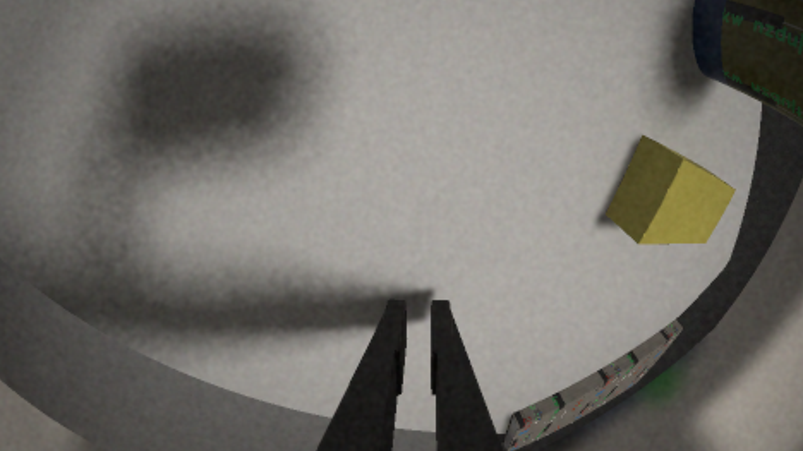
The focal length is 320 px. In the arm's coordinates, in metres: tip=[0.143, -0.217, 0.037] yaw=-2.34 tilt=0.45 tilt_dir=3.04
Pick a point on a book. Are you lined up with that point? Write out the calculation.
Book: at (585, 388)
Where the gripper would land: (412, 304)
Offset right in the image ≈ 0.177 m
Offset up in the image ≈ -0.202 m
Image right, in the arm's axes = (cos(yaw), sin(yaw)) = (cos(-2.34), sin(-2.34)) = (-0.696, -0.718)
Image up, in the arm's axes = (-sin(yaw), cos(yaw)) = (0.718, -0.696)
Move = offset right × image right + offset up × image up = 0.177 × (-0.696, -0.718) + (-0.202) × (0.718, -0.696) = (-0.268, 0.014) m
New position = tip + move = (0.143, -0.217) + (-0.268, 0.014) = (-0.125, -0.203) m
Length of the move = √((-0.268)² + 0.014²) = 0.268 m
Lined up (within 0.02 m)? 0.268 ≥ 0.02, so no
